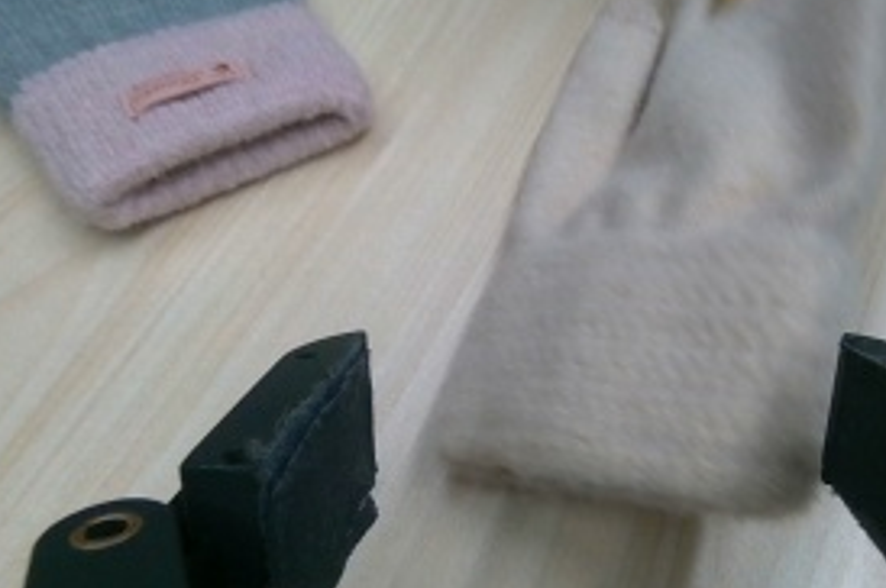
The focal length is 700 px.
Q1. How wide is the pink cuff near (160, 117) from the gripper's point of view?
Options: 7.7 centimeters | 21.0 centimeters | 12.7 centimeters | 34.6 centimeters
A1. 7.7 centimeters

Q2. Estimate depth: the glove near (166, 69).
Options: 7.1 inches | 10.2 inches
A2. 7.1 inches

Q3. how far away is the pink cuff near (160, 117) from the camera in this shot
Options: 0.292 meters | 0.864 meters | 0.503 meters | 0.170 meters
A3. 0.170 meters

